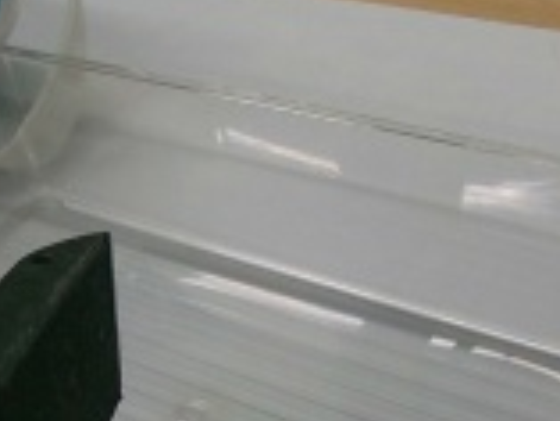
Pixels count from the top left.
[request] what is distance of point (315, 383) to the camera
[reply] 26.3 centimetres
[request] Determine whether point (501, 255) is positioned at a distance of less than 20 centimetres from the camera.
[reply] no
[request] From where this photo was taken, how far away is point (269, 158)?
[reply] 36.1 centimetres
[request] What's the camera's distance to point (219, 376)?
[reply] 26.8 centimetres
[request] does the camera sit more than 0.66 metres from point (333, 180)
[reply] no
